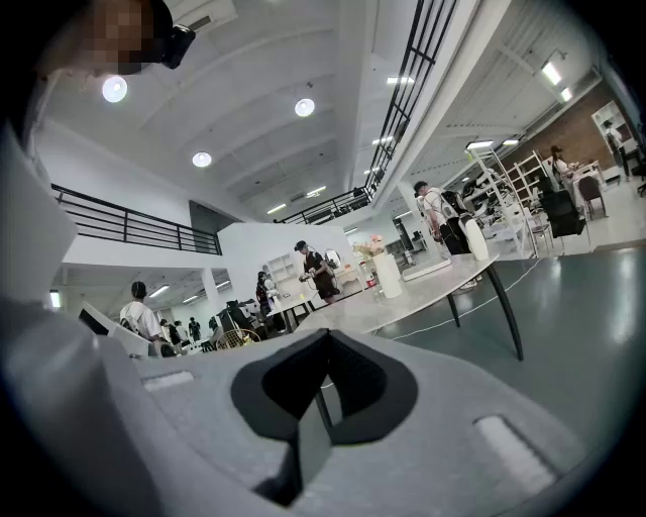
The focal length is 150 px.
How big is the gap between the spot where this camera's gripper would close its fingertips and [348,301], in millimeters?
1062

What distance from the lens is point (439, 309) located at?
1.69 metres

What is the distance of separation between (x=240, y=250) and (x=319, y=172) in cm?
598.6

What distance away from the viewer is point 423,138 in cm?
217.5

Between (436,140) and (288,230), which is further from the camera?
(288,230)

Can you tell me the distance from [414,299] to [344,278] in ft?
11.46

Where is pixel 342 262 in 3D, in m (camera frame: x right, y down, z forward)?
(0.491, 0.240, 4.397)

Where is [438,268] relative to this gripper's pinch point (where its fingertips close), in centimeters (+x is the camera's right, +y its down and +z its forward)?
(70.4, 3.6, 71.2)

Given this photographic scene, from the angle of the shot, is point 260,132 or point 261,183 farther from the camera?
point 261,183

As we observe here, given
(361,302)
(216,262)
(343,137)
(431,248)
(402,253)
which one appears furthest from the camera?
(402,253)

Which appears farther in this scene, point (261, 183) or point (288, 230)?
point (261, 183)

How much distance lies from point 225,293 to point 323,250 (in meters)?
5.48

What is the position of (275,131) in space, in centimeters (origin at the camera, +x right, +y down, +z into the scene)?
(-193.3, -465.5, 476.4)

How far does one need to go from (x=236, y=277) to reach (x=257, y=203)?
17.320 feet

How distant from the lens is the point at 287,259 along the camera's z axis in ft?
14.95

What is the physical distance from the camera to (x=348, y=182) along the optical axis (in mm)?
8233

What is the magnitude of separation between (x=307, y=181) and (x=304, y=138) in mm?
2732

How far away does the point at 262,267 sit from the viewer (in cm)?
456.4

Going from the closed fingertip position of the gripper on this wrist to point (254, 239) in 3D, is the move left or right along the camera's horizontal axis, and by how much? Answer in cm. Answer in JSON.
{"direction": "left", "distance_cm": 229.6}

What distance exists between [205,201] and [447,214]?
7.24 metres

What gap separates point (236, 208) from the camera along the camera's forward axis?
700.6cm

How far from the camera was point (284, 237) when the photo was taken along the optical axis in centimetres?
461.2

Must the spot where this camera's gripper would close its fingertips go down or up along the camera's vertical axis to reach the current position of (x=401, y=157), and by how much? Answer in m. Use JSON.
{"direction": "up", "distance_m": 2.297}

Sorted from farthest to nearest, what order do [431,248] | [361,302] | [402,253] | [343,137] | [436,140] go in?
[402,253] → [343,137] → [431,248] → [436,140] → [361,302]

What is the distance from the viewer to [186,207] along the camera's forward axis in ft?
13.08

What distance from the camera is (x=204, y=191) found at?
491.9cm

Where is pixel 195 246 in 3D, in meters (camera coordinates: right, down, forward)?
(-4.186, -0.220, 4.034)
